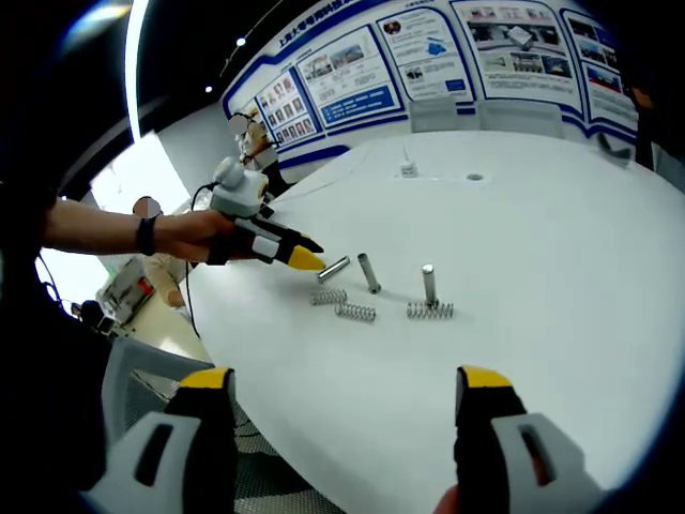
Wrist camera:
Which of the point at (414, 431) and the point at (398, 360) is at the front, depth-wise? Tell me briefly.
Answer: The point at (414, 431) is the nearer one.
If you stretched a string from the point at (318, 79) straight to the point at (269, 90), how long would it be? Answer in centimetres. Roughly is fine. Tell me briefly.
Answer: Looks like 103 cm.
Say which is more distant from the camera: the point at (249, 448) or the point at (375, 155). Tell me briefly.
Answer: I'd go with the point at (375, 155).
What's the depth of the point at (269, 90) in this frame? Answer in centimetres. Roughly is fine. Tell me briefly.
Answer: Around 249 cm.
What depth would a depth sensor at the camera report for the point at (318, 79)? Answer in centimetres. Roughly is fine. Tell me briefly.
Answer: Maybe 202 cm.
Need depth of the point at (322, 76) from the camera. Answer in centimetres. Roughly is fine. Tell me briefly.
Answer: It's 196 cm away.
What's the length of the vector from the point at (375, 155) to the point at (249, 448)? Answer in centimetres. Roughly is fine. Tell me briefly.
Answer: It comes to 119 cm.
